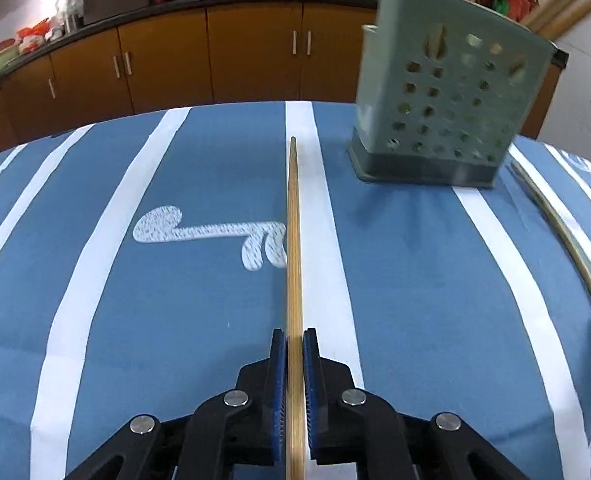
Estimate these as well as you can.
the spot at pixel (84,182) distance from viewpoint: 21.0 cm
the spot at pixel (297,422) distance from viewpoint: 9.5 cm
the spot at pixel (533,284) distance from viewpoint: 15.2 cm
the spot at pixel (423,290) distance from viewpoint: 14.8 cm
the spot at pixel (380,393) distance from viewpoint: 11.1 cm
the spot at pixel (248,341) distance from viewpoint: 12.7 cm
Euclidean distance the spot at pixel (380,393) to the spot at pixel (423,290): 6.1 cm
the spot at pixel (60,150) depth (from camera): 25.4 cm
